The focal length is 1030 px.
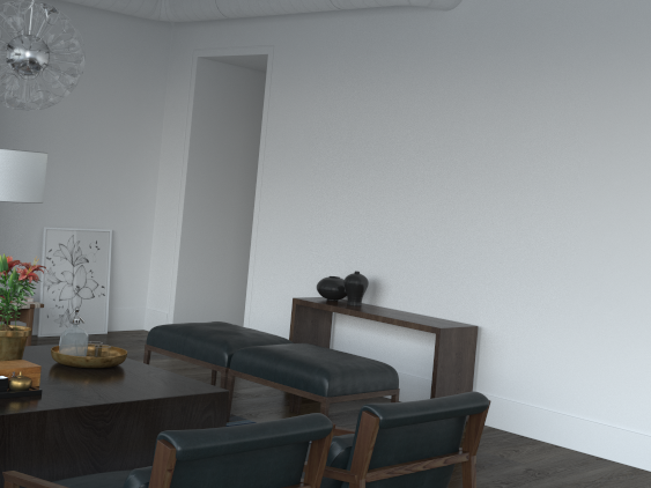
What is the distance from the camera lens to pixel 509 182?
21.3 feet

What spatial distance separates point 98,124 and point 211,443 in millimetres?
6164

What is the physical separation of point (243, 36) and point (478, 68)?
98.6 inches

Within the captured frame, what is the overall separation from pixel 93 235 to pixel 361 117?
275 centimetres

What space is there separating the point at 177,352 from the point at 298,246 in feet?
5.71

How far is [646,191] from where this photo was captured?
19.0 feet

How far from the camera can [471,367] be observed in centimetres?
659

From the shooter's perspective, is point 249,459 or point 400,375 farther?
point 400,375

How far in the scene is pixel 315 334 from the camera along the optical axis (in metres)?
7.45

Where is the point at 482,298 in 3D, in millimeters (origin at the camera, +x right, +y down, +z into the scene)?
(1018, 354, 6636)

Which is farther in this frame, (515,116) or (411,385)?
(411,385)

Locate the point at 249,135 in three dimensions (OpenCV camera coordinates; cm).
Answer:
(-70, -99, 940)

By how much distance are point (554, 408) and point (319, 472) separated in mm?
3154

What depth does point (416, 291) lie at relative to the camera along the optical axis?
7.04 metres

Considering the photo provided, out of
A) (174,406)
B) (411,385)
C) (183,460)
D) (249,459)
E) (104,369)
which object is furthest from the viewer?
(411,385)

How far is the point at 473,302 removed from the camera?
263 inches

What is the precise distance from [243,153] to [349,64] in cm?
211

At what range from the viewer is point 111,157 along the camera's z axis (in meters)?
8.89

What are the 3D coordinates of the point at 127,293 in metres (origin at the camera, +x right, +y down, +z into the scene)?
(-1.73, 0.42, 9.16)

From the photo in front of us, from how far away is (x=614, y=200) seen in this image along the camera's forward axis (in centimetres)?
595

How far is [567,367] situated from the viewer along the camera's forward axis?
6175mm

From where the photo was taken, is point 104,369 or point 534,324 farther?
point 534,324

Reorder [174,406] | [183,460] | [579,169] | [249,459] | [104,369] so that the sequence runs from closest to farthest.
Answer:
[183,460], [249,459], [174,406], [104,369], [579,169]
